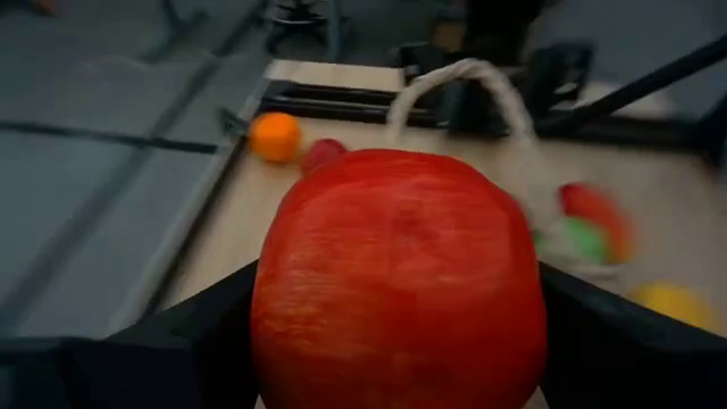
What distance is point <38, 228> from the camera at, in m?
Answer: About 1.666 m.
What distance is point <486, 81> from the camera at, in m?
Answer: About 0.381 m.
What distance is point <604, 239> from the camera at, in m?
Answer: About 0.441 m.
What distance is point <479, 203> from the camera at, in m?
Answer: About 0.079 m.
What distance is point <206, 295> from the camera at, in m?
Answer: About 0.074 m.
